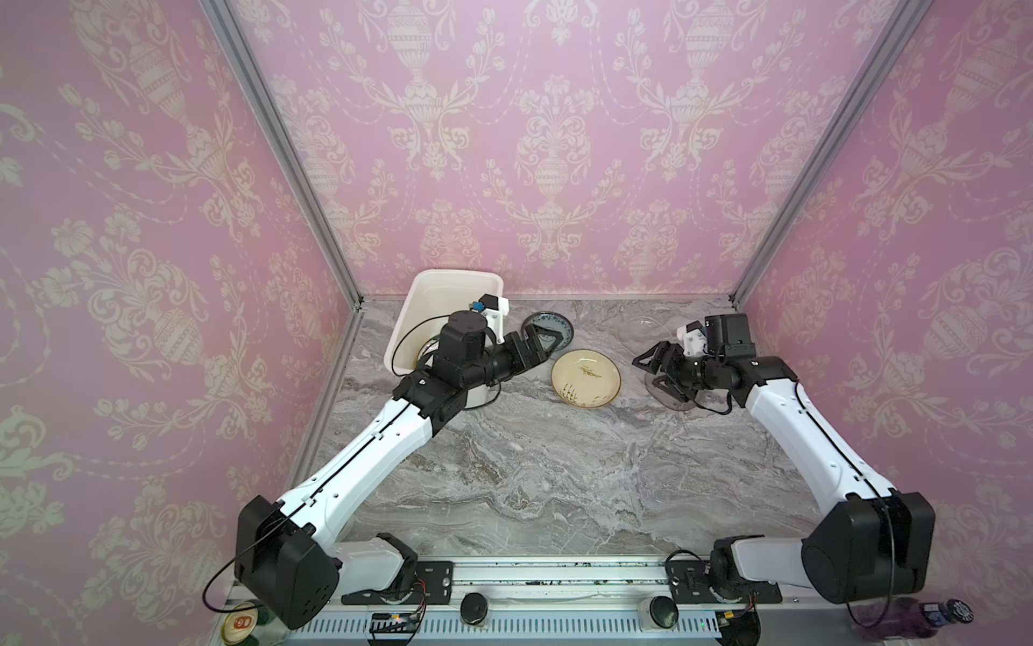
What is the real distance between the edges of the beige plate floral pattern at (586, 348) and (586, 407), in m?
0.161
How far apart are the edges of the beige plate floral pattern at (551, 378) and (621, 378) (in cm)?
17.6
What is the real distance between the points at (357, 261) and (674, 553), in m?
1.086
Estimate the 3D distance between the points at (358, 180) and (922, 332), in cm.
119.5
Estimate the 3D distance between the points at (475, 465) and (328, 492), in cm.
49.9
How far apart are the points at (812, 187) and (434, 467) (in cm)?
109.8
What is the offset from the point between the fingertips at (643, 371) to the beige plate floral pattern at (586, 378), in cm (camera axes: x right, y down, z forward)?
-8.6, 3.7, 21.5
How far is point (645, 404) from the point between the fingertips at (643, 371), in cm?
20.5
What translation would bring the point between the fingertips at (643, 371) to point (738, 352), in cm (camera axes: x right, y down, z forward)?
9.6, -4.8, -19.2
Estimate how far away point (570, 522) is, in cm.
82.6
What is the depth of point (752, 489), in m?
0.869
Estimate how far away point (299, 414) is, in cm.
98.0
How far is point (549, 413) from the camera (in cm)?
99.0
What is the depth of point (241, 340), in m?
0.786
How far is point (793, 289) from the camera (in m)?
1.036
